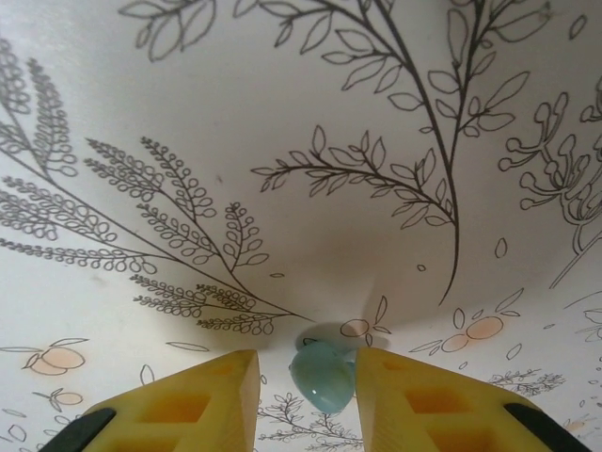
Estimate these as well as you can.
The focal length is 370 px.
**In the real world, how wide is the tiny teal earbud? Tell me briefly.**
18 millimetres wide.

